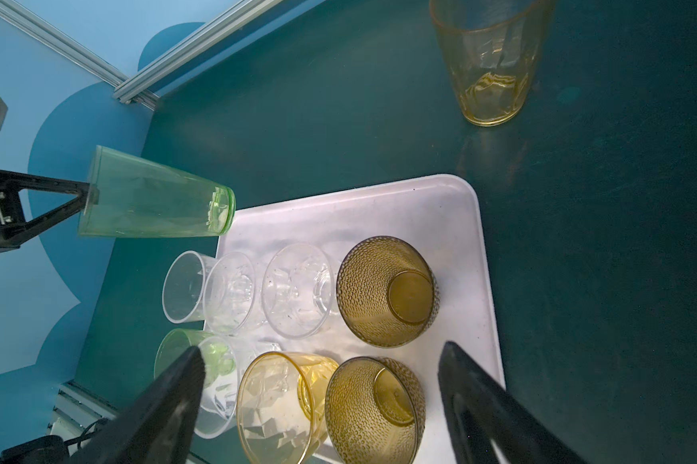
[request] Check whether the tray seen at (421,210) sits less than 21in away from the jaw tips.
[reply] yes
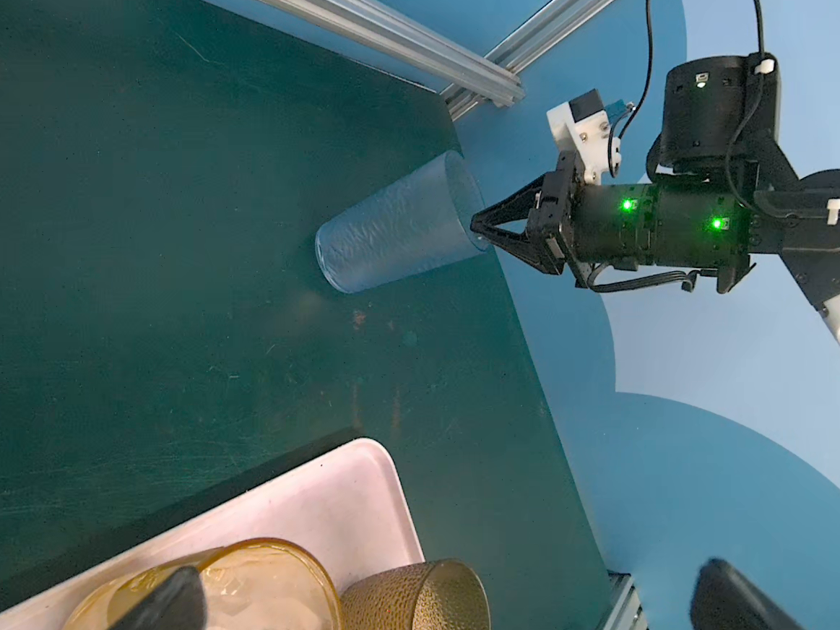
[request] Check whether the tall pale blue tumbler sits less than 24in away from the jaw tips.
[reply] yes
